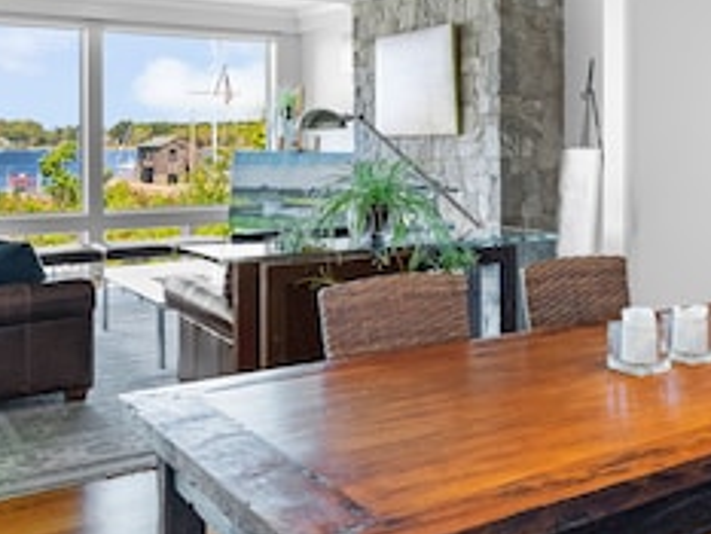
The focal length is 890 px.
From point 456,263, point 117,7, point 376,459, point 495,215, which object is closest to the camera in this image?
point 376,459

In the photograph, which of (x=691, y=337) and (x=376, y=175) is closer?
(x=691, y=337)

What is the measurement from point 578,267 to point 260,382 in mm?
1223

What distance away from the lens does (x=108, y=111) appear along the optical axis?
816 centimetres

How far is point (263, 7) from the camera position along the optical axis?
8424mm

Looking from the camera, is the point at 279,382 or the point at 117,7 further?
the point at 117,7

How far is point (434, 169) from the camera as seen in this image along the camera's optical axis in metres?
6.18

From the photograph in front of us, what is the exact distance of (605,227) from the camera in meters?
4.29

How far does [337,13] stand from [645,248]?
15.6ft

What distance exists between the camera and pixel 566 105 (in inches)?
220

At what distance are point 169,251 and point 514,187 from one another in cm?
354

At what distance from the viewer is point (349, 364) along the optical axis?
87.1 inches

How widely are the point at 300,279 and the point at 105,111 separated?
4.88m

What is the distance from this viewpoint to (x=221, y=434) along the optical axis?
5.70 feet

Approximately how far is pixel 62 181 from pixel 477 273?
198 inches

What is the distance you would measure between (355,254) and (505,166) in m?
1.75

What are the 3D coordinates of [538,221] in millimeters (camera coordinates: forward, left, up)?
(5685, -1198, 305)

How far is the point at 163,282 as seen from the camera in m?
5.22

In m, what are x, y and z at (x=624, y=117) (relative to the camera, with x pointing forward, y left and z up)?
(4.07, -1.28, 0.71)

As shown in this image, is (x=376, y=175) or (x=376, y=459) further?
(x=376, y=175)

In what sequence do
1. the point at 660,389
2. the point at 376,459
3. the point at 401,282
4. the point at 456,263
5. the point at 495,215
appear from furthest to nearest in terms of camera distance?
the point at 495,215 → the point at 456,263 → the point at 401,282 → the point at 660,389 → the point at 376,459

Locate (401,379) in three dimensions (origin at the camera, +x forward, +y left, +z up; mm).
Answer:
(2072, -112, -247)

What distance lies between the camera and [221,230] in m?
8.88
